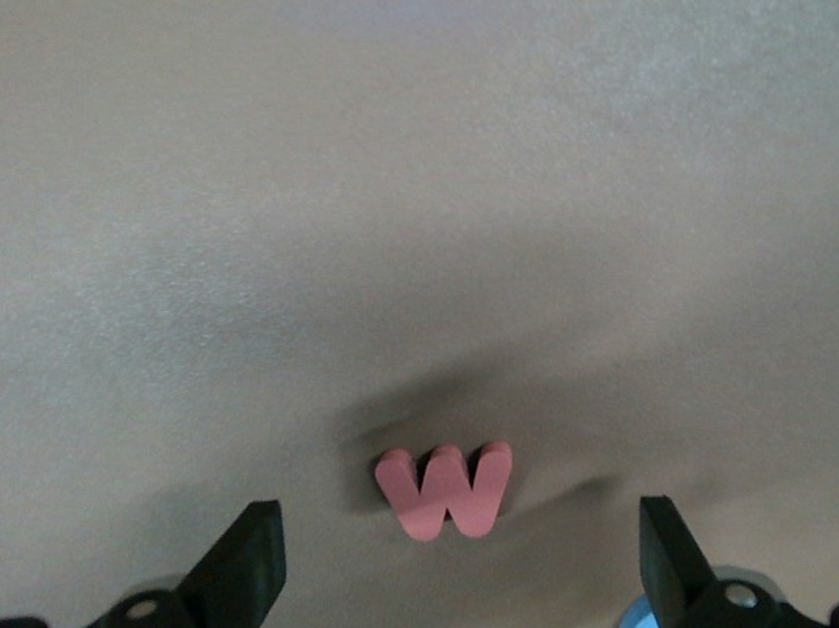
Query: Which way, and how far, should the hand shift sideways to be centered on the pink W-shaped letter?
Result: 0.4cm left.
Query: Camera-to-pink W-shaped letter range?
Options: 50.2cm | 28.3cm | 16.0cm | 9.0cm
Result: 16.0cm
